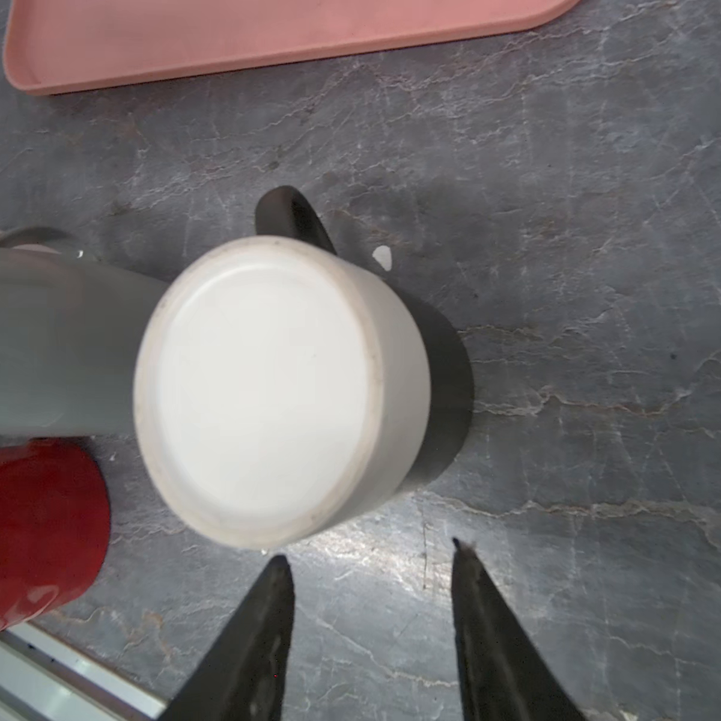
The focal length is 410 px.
Input: Which half of the photo, right or left, would you crop off to get rid of the grey glazed mug seen at <0, 334>?
Output: left
Input: If the next step is backing off from the grey glazed mug seen at <0, 334>, which way, right or left in the camera image, should the gripper head?
Output: right
